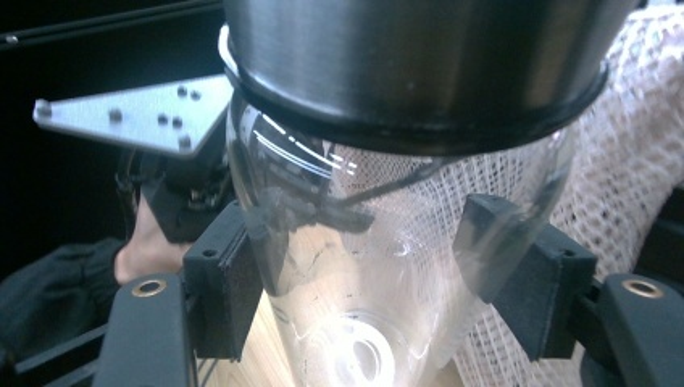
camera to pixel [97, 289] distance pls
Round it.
0.26 m
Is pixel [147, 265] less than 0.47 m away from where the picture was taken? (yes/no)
yes
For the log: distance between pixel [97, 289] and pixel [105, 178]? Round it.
1.02 m
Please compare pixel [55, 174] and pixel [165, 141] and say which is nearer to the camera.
pixel [165, 141]
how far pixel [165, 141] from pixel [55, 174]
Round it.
1.16 m
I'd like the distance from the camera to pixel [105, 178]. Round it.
1.10 m
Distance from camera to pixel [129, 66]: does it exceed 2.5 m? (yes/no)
no
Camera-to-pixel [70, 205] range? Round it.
1.08 m
